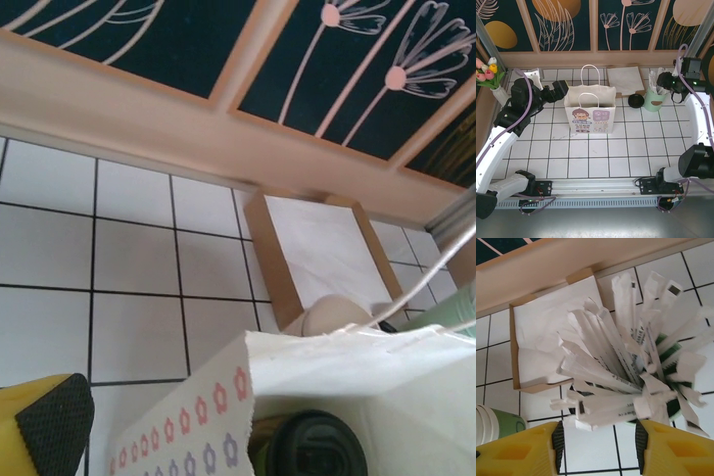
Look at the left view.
For the takeout coffee at <316, 457>, what's the left/right correction for the gripper?
A. 26 mm right B. 26 mm left
A.
So how far away from us is the takeout coffee at <316, 457> in this picture?
A. 770 mm B. 497 mm C. 207 mm D. 320 mm
D.
For alignment with the takeout coffee at <316, 457>, how much vertical motion in the tool frame does the gripper need?
A. 220 mm down B. 220 mm up
A.
